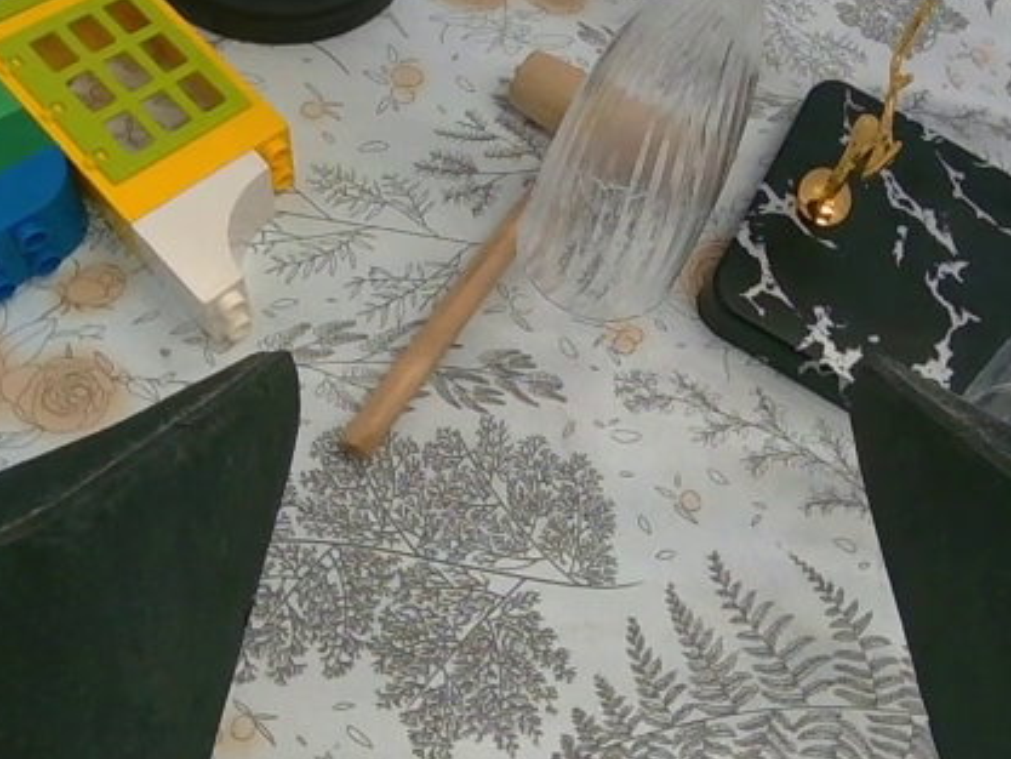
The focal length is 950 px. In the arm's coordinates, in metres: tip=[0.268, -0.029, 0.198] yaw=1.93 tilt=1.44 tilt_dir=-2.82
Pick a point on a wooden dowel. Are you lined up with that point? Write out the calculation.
Wooden dowel: pixel (447, 321)
Where the gripper would land, going straight down: (443, 618)
Gap right in the picture: about -0.009 m
Gap up in the picture: about 0.096 m
Picture right, in the arm's axes = (cos(yaw), sin(yaw)) = (cos(1.93), sin(1.93)) = (-0.352, 0.936)
Picture up, in the arm's axes = (-sin(yaw), cos(yaw)) = (-0.936, -0.352)
Move = gap right * picture right + gap up * picture up = -0.009 * (-0.352, 0.936) + 0.096 * (-0.936, -0.352) = (-0.087, -0.042) m
Goal = tip + move = (0.268, -0.029) + (-0.087, -0.042) = (0.181, -0.071) m
Distance to move = sqrt((-0.087)^2 + (-0.042)^2) = 0.097 m
Lined up (within 0.02 m)? 0.097 >= 0.02, so no
